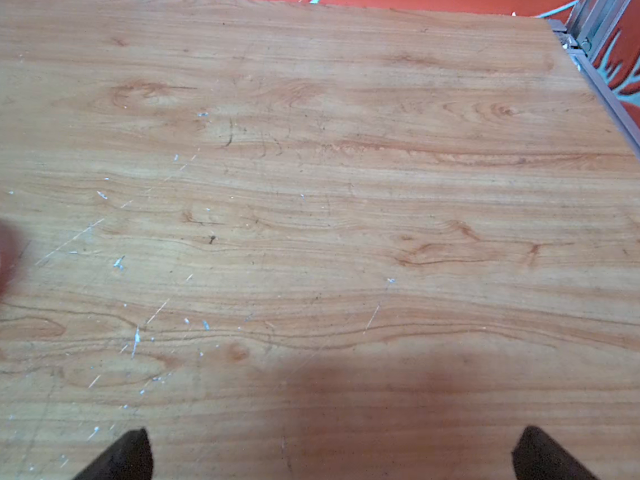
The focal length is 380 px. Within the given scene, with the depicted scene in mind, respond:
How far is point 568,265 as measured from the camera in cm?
20.4

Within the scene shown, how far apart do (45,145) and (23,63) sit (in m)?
0.10

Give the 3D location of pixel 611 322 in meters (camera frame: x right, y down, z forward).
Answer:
(0.147, 0.039, 0.184)

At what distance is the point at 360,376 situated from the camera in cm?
16.7

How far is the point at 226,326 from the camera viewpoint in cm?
17.9

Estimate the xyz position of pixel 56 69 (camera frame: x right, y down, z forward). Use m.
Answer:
(-0.202, -0.123, 0.296)

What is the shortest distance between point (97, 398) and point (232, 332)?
0.06 metres

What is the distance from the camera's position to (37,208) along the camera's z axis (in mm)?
216

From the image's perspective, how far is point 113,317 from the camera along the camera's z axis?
180 mm

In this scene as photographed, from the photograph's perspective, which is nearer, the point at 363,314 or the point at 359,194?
the point at 363,314

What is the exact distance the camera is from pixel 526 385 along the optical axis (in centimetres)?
16.6

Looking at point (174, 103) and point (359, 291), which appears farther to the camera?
point (174, 103)

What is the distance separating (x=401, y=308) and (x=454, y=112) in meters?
0.17

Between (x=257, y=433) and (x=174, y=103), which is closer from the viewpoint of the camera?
(x=257, y=433)

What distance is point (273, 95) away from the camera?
11.20 inches

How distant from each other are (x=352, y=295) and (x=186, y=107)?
0.18 m

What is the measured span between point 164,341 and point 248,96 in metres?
0.18

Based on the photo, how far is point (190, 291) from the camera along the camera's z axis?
7.45 inches

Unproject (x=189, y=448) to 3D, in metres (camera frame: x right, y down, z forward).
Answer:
(-0.051, 0.076, 0.150)

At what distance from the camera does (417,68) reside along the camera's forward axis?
314mm

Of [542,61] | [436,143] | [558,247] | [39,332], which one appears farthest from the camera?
[542,61]

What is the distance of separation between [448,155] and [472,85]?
0.09 meters

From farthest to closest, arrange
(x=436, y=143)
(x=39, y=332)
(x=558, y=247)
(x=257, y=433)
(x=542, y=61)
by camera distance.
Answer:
(x=542, y=61) → (x=436, y=143) → (x=558, y=247) → (x=39, y=332) → (x=257, y=433)
